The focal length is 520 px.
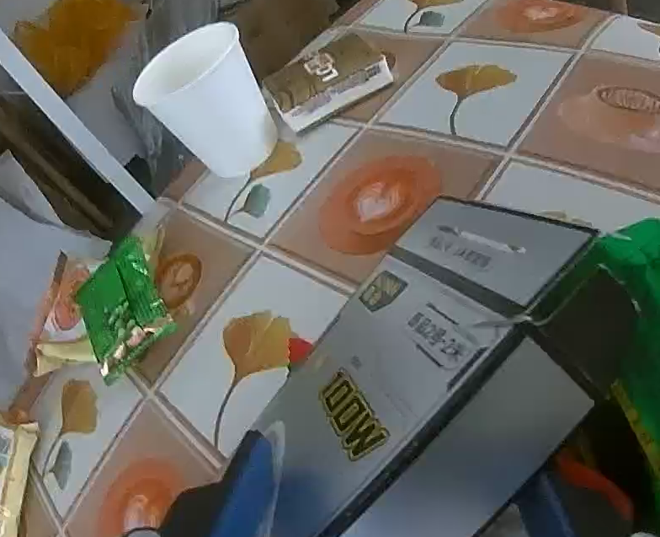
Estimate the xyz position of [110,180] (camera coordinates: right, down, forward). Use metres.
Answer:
(-0.327, -0.134, 0.716)

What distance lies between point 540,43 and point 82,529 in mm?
383

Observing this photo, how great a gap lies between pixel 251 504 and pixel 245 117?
24.9 cm

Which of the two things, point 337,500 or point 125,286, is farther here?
point 125,286

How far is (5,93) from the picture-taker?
1.16 metres

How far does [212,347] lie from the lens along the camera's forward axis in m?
0.25

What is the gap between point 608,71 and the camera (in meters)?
0.24

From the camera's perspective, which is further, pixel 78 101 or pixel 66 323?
pixel 78 101

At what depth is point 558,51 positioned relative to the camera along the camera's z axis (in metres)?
0.27

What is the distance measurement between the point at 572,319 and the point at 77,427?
276mm

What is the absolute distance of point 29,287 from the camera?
1104 mm

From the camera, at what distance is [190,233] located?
1.039 ft

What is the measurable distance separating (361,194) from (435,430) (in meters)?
0.19

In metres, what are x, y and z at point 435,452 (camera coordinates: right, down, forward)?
(0.019, 0.034, 0.089)

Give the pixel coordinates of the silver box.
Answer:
(385, 416)

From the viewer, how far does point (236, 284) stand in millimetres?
270

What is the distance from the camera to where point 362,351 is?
0.417ft
